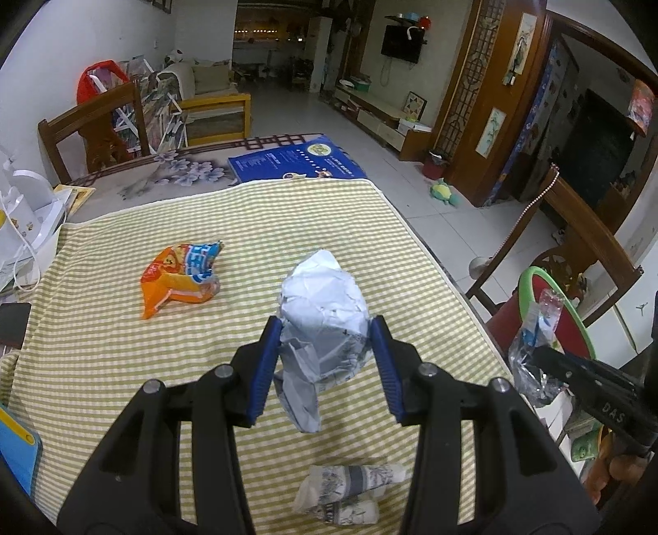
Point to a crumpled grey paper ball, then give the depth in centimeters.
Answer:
(323, 313), 11.7 centimeters

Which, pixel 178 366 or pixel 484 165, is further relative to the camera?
pixel 484 165

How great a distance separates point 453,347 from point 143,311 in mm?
394

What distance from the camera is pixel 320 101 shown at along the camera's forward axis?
11.895 ft

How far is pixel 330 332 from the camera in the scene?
11.3 centimetres

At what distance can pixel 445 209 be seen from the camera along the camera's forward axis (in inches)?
76.67

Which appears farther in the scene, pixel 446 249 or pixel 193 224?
pixel 446 249

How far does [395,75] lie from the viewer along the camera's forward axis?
254.4cm

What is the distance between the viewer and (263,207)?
400mm

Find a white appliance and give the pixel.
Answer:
(25, 205)

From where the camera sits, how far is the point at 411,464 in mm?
183

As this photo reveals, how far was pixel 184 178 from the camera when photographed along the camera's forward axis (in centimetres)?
44.1

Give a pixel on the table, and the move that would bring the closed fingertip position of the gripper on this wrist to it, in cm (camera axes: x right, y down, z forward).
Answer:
(205, 212), offset (-19.8, -10.8, 24.5)

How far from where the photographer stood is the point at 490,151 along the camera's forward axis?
1.794 meters

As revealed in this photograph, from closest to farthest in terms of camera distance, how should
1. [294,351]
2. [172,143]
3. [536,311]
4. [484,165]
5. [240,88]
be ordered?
[294,351]
[536,311]
[172,143]
[484,165]
[240,88]

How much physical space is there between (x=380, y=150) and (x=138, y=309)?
8.819 ft

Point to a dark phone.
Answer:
[12, 325]

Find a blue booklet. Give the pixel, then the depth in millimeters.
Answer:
(292, 160), 514 millimeters

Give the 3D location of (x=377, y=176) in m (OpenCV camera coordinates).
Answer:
(0.437, -0.705, 2.095)

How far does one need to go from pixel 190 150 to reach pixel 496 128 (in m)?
2.316

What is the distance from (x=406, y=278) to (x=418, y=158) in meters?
2.558

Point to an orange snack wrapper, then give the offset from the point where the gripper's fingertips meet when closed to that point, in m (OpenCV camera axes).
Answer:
[177,275], offset (-0.163, -0.016, 0.110)

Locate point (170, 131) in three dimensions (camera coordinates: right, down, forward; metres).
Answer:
(-0.911, -0.734, 1.121)
